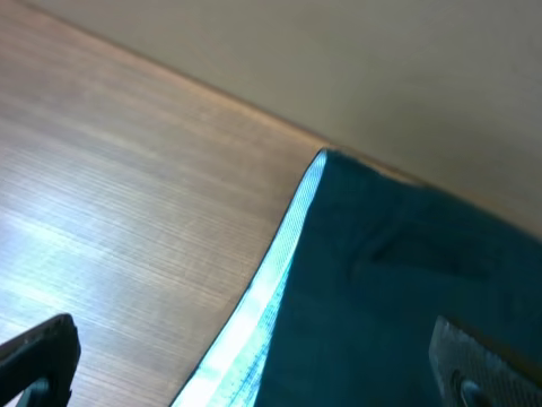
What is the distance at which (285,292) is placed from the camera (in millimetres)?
301

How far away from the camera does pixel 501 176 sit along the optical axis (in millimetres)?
319

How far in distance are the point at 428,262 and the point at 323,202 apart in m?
0.108

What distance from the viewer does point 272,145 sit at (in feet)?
1.170

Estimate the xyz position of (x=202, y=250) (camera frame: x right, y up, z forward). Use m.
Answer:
(-0.057, -0.039, 0.304)

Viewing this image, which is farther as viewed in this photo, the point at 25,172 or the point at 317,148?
the point at 317,148

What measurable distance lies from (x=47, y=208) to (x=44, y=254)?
0.040 metres

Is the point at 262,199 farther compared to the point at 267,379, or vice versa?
the point at 262,199

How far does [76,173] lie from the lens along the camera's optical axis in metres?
0.310

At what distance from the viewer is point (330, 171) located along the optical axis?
34.7 cm

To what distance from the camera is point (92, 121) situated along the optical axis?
33.2 cm

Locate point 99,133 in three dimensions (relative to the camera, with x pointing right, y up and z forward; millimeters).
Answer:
(-157, 64, 329)

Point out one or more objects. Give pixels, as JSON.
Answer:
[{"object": "pale mesh lining strip", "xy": [263, 295]}]

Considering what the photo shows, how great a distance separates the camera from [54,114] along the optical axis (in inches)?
12.92

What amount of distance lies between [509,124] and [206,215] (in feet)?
0.801

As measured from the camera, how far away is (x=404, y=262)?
32.9cm

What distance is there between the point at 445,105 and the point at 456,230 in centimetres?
12.7

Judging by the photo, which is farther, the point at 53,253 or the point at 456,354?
the point at 53,253
